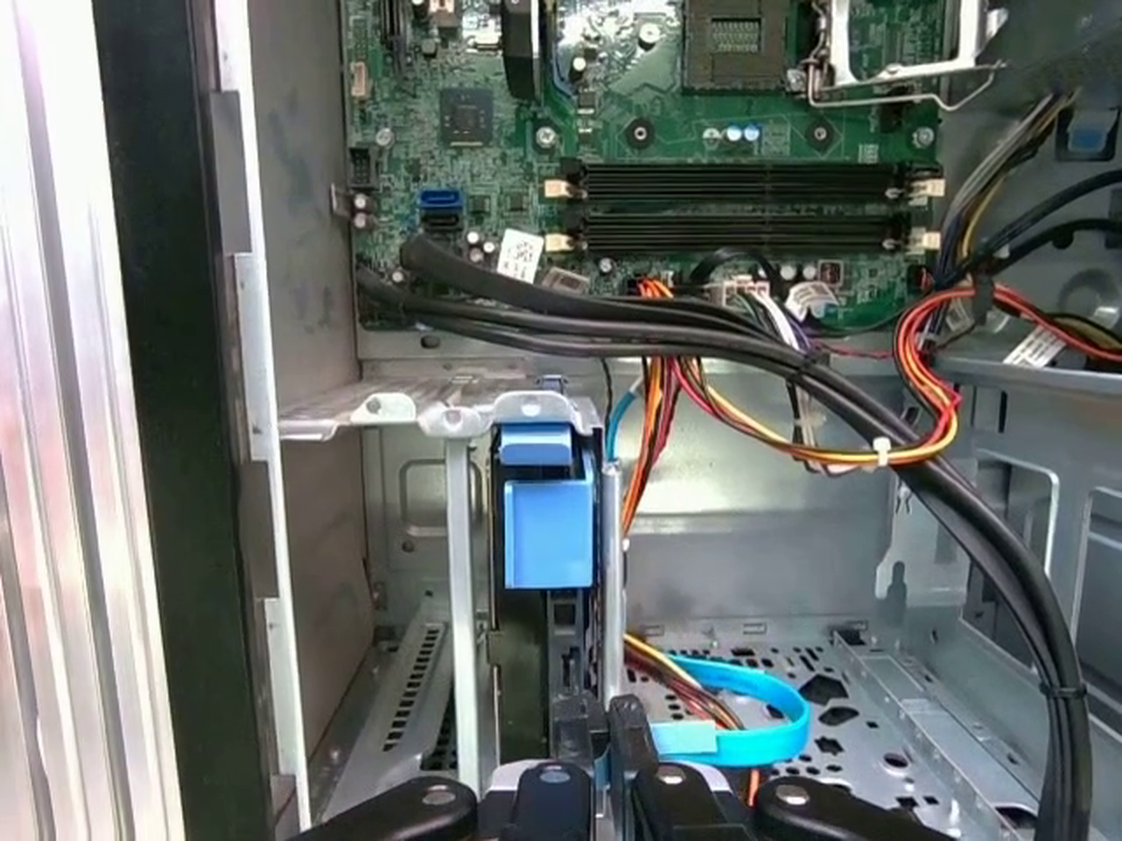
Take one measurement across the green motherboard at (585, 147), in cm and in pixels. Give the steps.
Physical size ~ 24.1 cm
Opposite edges: (349, 147), (935, 147)
Size in the image = 935 - 349 = 586 px
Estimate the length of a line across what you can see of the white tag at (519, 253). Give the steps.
Physical size ~ 1.4 cm
Opposite edges: (512, 278), (525, 234)
Size in the image = sqrt((525 - 512)**2 + (278 - 234)**2) = 46 px
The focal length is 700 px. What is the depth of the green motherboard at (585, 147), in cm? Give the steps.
Depth = focal length * physical size / size in the image = 700 * 24.1 / 586 = 28.8 cm
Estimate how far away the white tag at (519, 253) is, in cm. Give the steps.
Depth = focal length * physical size / size in the image = 700 * 1.4 / 46 = 21.3 cm
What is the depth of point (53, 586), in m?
0.332
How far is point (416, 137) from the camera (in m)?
0.281
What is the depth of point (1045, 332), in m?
0.260
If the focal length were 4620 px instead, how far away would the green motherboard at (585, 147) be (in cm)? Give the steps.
Depth = focal length * physical size / size in the image = 4620 * 24.1 / 586 = 190.0 cm
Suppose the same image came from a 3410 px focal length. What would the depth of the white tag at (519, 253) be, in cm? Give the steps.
Depth = focal length * physical size / size in the image = 3410 * 1.4 / 46 = 103.8 cm
